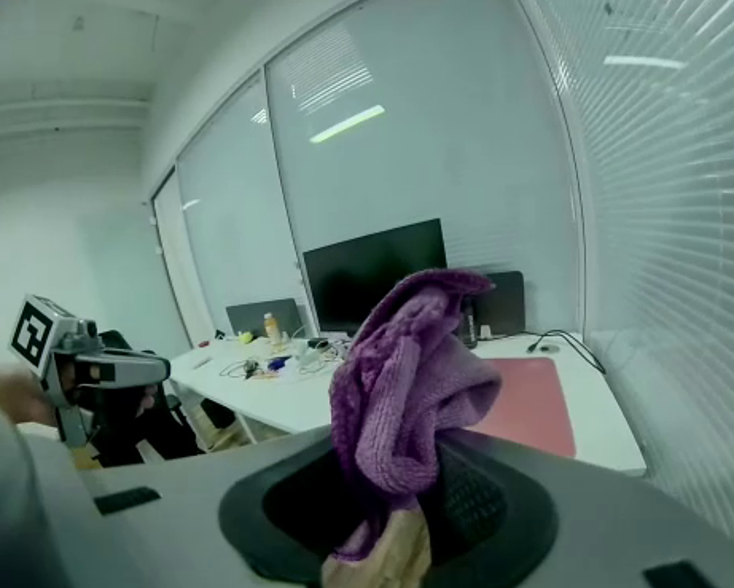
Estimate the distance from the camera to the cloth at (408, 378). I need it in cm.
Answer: Roughly 8.4 centimeters.
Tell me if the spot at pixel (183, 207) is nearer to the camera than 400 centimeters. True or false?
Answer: True.
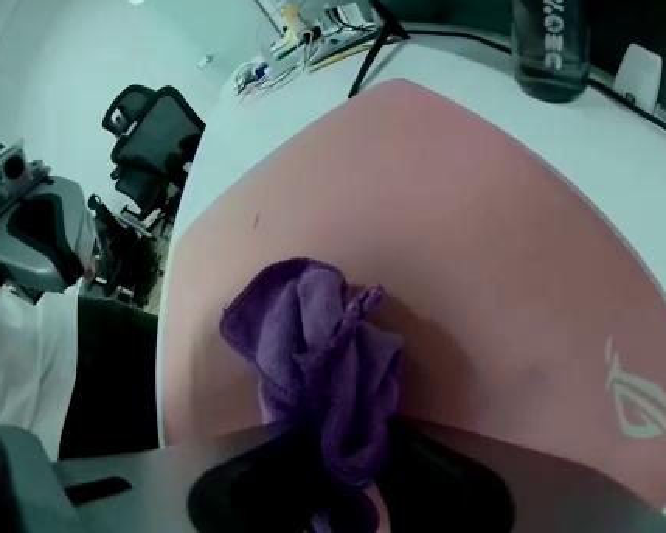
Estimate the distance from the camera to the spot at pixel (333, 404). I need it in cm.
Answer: Roughly 7.7 centimeters.
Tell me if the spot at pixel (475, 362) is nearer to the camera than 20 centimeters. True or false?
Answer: True.
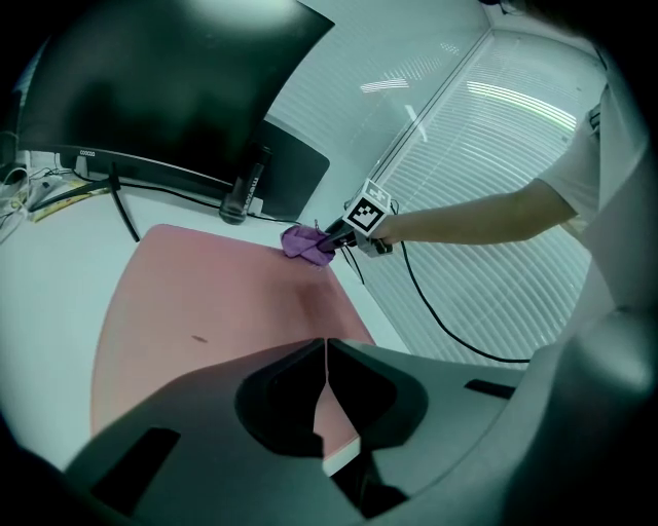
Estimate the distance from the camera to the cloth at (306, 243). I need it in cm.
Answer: Roughly 39.2 centimeters.
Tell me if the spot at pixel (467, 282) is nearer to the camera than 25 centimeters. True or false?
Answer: False.
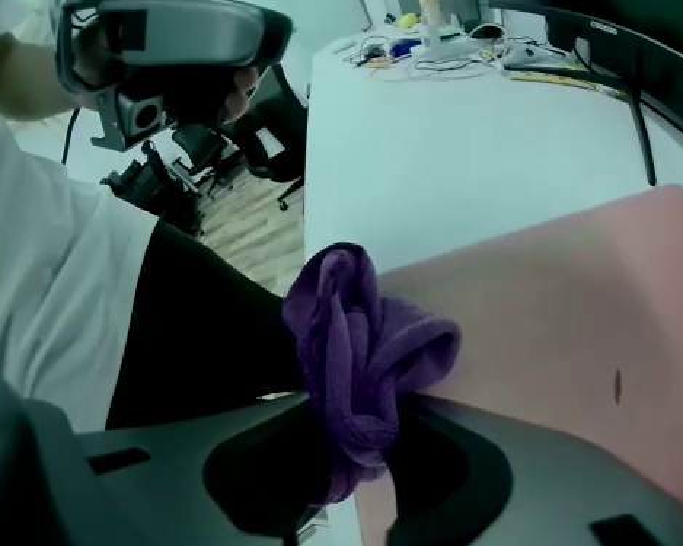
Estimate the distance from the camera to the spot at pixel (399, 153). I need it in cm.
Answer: Roughly 24.4 centimeters.
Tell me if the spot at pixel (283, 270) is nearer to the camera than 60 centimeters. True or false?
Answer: False.
